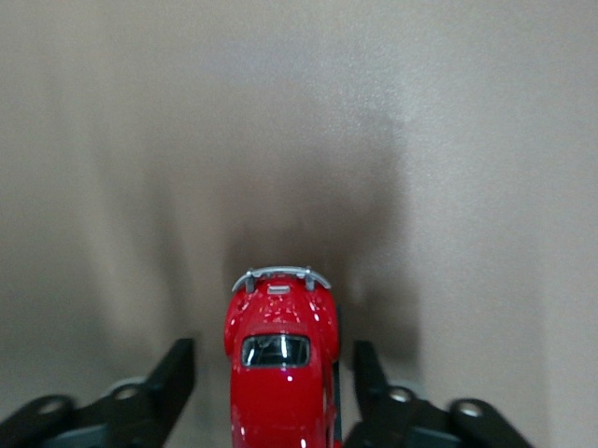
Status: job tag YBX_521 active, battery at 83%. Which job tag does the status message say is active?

YBX_521

In this image, is the spot at (179, 253) over 0.28 m away from the camera?

No

Seen from the camera, which is farther off, the red beetle toy at (281, 374) or the spot at (468, 434)?

The red beetle toy at (281, 374)

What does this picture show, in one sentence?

A shiny red toy car sits between two black gripper fingers on a plain greyish surface, with soft shadows around it.

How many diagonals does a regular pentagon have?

A regular pentagon has five diagonals.

Estimate the distance from the camera to the spot at (238, 198).

0.151 m

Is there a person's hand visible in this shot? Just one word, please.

No

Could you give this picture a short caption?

Toy car between gripper fingers

